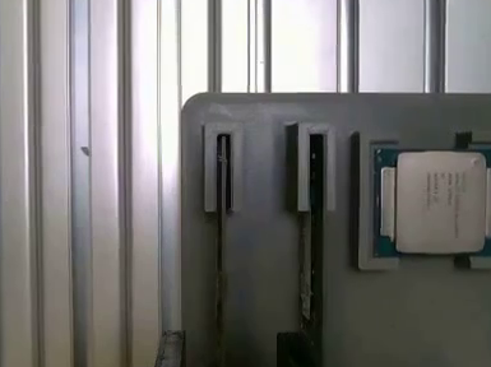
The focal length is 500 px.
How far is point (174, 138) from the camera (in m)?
0.23
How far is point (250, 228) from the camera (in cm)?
21.7
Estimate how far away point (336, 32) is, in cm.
22.3
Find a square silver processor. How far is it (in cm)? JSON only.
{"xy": [440, 184], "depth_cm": 20.4}
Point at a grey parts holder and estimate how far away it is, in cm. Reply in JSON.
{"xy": [438, 321], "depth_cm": 22.0}
